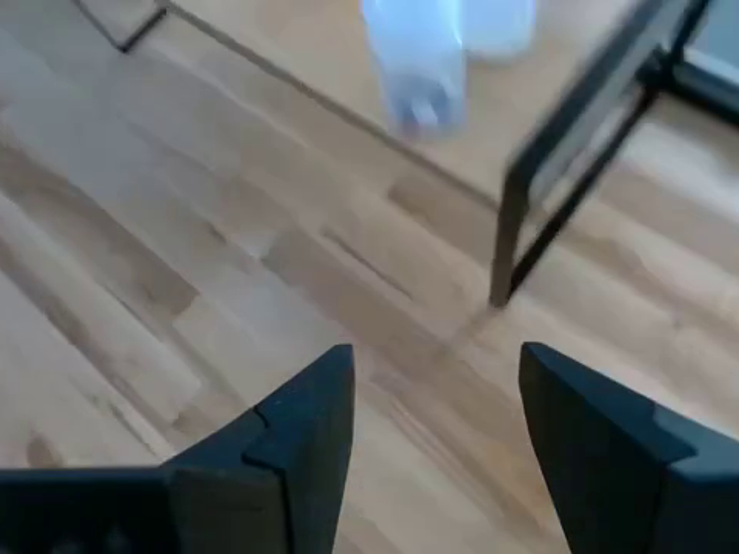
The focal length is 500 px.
Question: If you measured from the camera, would the surface at x=644, y=505 or the surface at x=139, y=343 be closer?
Answer: The surface at x=644, y=505

Question: If you measured from the camera, would the surface at x=459, y=351 or the surface at x=46, y=282 be closer?
Answer: The surface at x=459, y=351

Question: If you measured from the camera, would the surface at x=224, y=226 or the surface at x=621, y=399 be closer?
Answer: The surface at x=621, y=399

Question: Let me know the depth of the surface at x=387, y=217. I need it in cm. A rough figure will do.
Answer: 36cm

Question: Calculate the distance from the surface at x=46, y=282 to the surface at x=387, y=217. I need it in cm. A rough figure will do.
Answer: 27cm

Question: How much distance lies between the surface at x=139, y=343 and the surface at x=621, y=399, point to point? I need it in cm. A rough figure will do.
Answer: 36cm

